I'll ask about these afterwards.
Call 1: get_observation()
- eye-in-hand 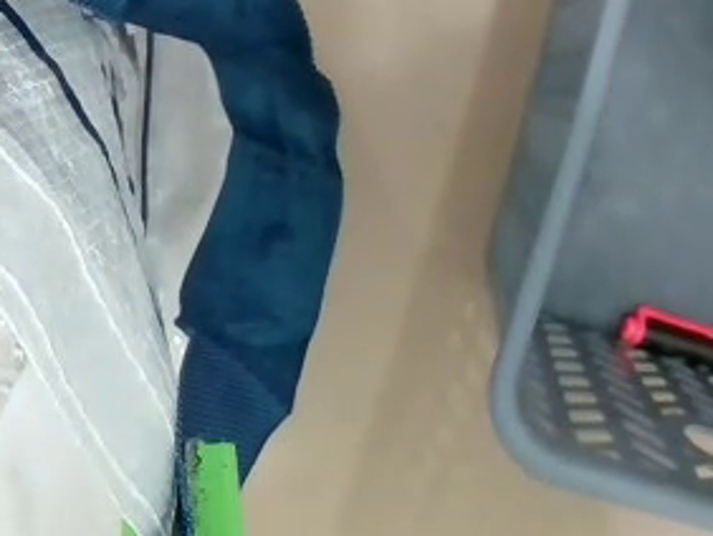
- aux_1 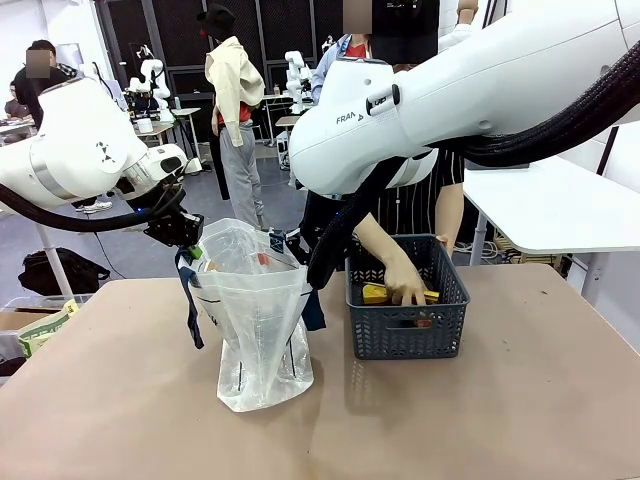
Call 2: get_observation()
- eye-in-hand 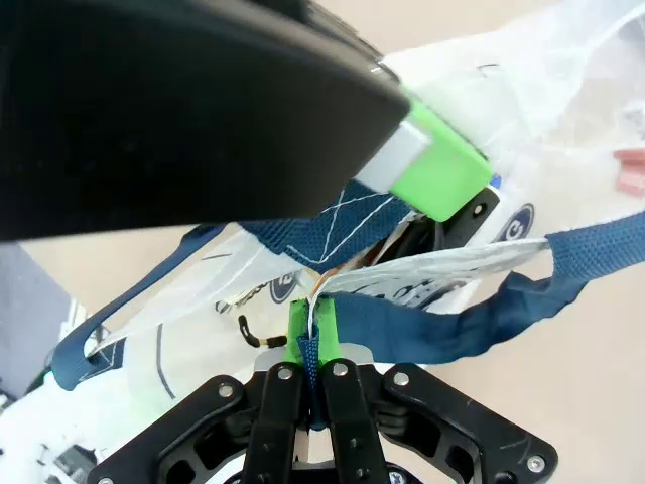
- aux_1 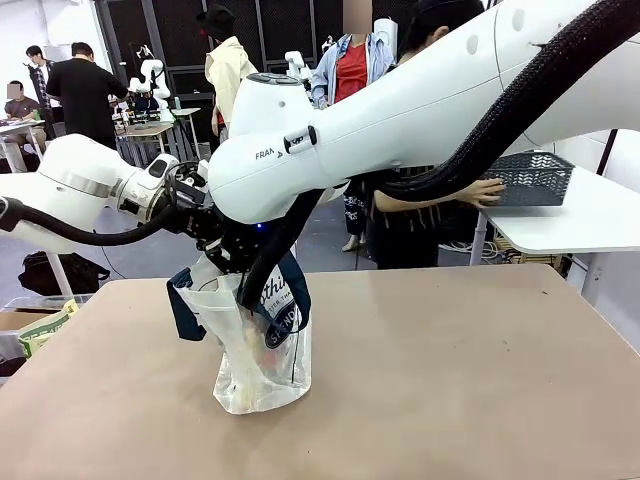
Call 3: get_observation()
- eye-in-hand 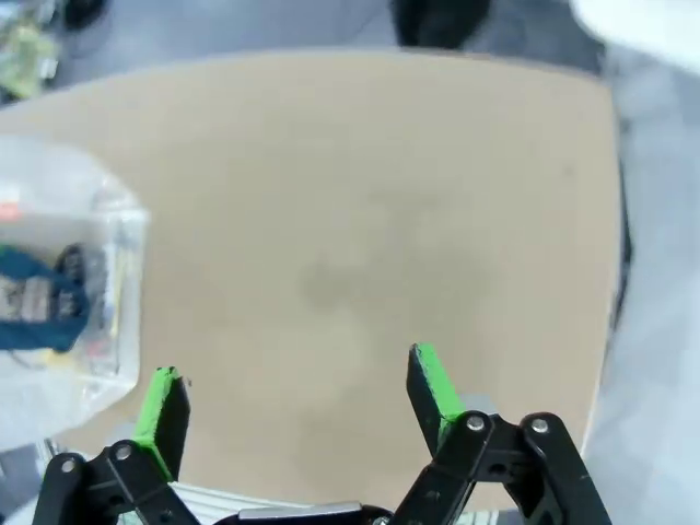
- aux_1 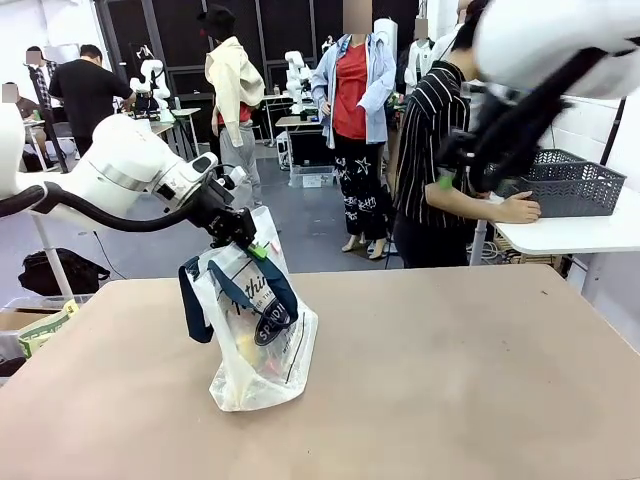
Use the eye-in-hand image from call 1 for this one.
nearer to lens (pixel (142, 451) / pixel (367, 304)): pixel (142, 451)
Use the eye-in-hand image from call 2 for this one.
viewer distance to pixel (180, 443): 79 millimeters
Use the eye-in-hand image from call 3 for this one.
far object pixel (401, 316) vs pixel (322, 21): pixel (322, 21)
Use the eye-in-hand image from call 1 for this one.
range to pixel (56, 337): 115 millimeters
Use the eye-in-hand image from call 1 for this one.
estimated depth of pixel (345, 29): 325 millimeters
